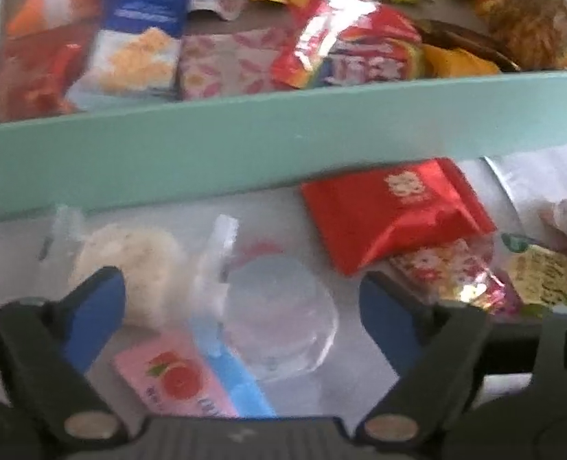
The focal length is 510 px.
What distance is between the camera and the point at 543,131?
0.784 ft

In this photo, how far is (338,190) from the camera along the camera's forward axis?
0.697 ft

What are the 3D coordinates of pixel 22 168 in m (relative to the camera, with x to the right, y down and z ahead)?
(-0.096, -0.021, 0.171)

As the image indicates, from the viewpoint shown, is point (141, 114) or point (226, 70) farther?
point (226, 70)

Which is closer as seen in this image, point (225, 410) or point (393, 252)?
point (225, 410)

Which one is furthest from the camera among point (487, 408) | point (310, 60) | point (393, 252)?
point (310, 60)

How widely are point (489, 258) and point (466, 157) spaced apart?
0.194 ft

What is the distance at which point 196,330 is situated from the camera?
0.562 feet

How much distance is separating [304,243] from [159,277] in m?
0.063

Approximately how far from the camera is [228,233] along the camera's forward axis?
0.194 metres

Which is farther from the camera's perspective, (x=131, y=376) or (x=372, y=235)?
(x=372, y=235)

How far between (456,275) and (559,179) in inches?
4.35

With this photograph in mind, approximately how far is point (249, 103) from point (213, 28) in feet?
0.387

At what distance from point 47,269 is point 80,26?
5.34 inches

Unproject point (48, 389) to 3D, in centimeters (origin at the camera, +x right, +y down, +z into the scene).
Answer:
(-3.4, 2.5, 6.9)

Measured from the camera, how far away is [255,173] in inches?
8.18

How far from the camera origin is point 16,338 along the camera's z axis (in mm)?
80

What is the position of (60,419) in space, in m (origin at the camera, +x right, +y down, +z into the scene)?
(-0.030, 0.027, 0.062)

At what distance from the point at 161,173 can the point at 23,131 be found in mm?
57

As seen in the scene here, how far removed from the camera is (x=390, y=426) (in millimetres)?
67

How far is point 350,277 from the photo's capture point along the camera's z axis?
0.669 ft

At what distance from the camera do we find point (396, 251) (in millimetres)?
205

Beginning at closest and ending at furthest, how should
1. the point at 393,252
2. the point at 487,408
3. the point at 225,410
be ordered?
the point at 487,408, the point at 225,410, the point at 393,252
